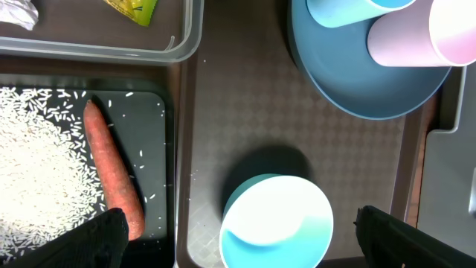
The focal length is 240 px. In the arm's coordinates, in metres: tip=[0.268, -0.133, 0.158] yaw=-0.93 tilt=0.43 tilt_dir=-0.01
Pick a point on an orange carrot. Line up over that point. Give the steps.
Orange carrot: pixel (111, 175)
Spot straight below the gripper: (197, 148)
Error right in the picture ≈ -0.078 m
Error up in the picture ≈ -0.018 m
Picture right, in the arm's axes = (cos(yaw), sin(yaw)) = (cos(-0.93), sin(-0.93)) = (0.598, -0.802)
Picture up, in the arm's axes = (-sin(yaw), cos(yaw)) = (0.802, 0.598)
Move = error right × picture right + error up × picture up = -0.078 × (0.598, -0.802) + (-0.018) × (0.802, 0.598) = (-0.061, 0.052) m
Target = tip + move = (0.268, -0.133) + (-0.061, 0.052) = (0.207, -0.081) m
Length of the move = √((-0.061)² + 0.052²) = 0.080 m
Already lined up (within 0.02 m)? 0.080 ≥ 0.02, so no
